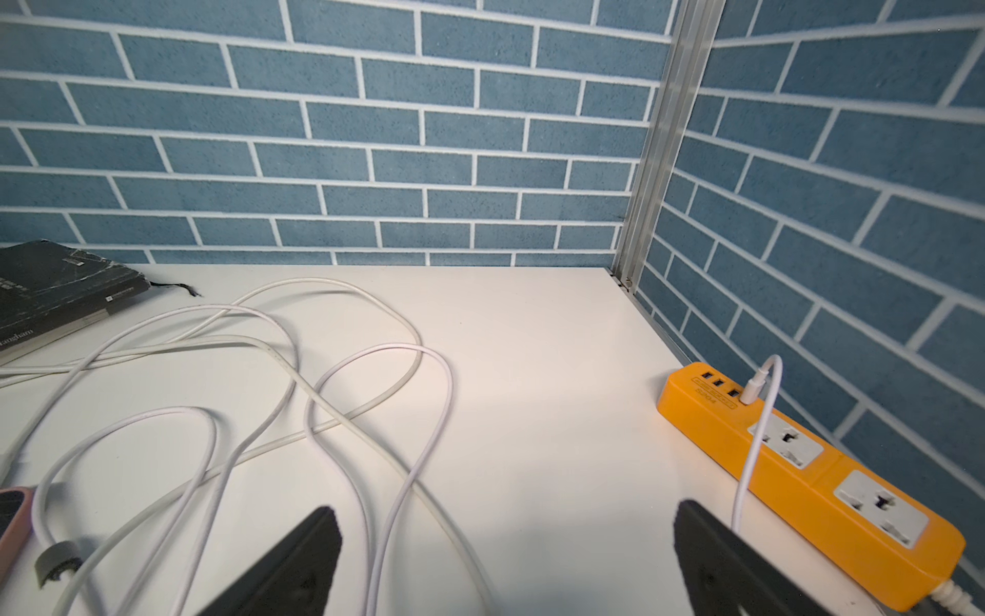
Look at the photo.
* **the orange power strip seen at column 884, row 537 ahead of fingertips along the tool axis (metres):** 0.056
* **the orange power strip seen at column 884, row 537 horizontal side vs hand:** right
